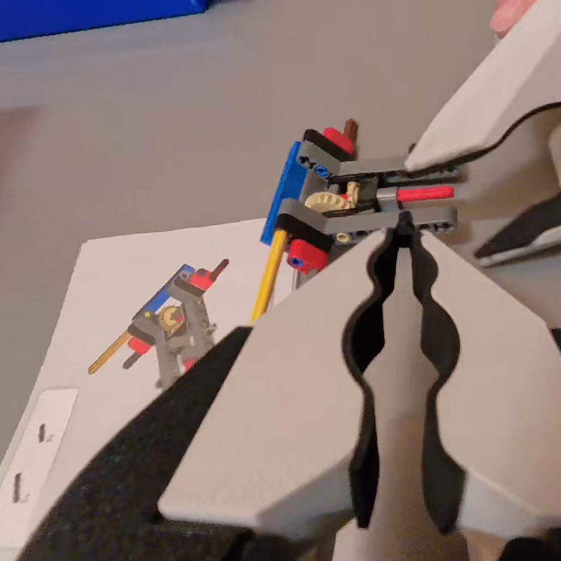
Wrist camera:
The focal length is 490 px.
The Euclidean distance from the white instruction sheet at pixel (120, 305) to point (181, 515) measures 169 mm.
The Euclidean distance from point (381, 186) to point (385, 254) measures 86 mm.
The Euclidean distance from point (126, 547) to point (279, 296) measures 138 mm.
